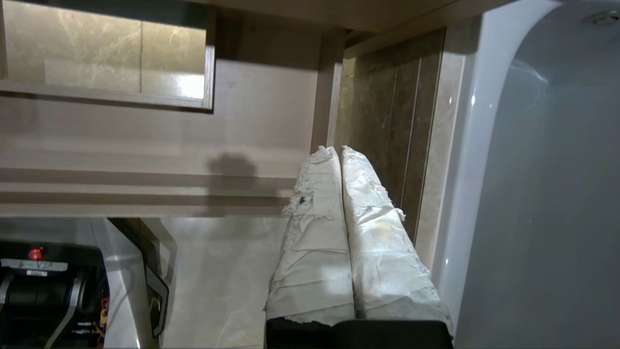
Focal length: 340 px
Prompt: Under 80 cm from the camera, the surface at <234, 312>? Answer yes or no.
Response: no

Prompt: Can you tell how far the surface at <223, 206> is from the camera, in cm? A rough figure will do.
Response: around 64 cm

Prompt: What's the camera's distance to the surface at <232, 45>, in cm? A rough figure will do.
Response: around 74 cm

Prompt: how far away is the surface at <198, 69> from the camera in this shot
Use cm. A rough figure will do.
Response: around 71 cm

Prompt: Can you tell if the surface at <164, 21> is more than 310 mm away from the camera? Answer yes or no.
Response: yes

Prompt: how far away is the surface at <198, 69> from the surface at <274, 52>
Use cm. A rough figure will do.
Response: around 17 cm

